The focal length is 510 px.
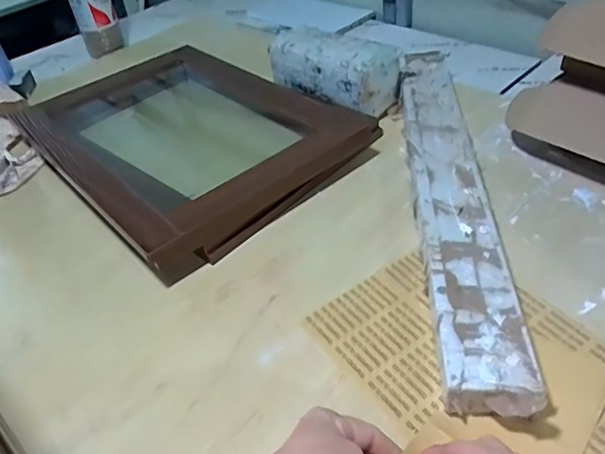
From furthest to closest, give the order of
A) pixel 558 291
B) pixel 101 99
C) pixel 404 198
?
pixel 101 99 > pixel 404 198 > pixel 558 291

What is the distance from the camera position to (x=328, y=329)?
53.3cm

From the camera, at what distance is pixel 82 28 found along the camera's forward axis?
3.699 feet

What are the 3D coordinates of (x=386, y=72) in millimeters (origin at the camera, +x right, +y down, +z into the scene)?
(130, -237, 793)

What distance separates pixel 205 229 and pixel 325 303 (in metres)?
0.160

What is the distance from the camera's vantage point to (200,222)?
1.924ft

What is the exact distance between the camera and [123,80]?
906 mm

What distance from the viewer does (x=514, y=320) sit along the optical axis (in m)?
0.474

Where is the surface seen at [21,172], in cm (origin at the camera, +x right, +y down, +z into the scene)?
(-44.0, -8.5, 80.6)

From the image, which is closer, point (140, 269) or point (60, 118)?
point (140, 269)

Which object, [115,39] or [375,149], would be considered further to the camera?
[115,39]

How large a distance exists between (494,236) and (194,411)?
35.9 centimetres

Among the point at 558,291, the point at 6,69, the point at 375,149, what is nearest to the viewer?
the point at 558,291

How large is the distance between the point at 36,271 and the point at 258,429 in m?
0.377

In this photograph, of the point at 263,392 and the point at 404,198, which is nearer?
the point at 263,392

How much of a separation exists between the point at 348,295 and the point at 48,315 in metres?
0.349

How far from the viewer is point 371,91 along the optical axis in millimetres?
798

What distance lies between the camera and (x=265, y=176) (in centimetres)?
63.8

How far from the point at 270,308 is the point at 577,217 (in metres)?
0.387

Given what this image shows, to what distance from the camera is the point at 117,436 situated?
46.5 cm

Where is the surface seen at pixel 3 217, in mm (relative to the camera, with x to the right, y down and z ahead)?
(-438, -14, 753)

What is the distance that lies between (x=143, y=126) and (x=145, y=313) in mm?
523

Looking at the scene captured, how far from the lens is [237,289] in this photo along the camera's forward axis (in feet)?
1.929
